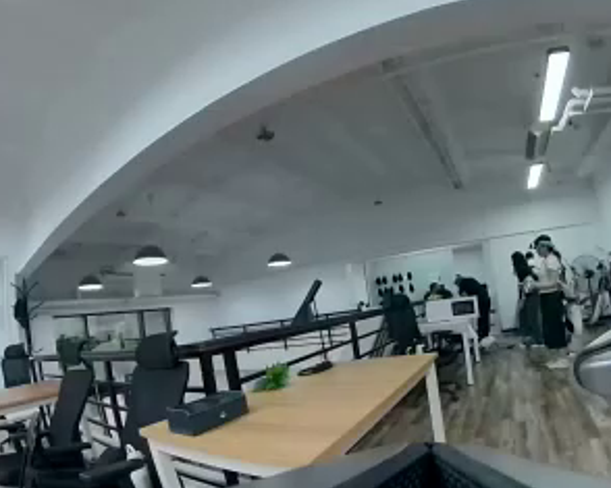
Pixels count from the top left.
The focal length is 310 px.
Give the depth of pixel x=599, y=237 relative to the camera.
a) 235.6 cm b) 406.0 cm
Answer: b)
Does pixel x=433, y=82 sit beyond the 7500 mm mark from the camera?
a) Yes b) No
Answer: b)
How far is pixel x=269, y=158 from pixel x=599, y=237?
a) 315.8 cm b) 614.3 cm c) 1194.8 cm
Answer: b)
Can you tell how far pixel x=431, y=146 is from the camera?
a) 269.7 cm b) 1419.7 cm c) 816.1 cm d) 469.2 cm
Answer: d)
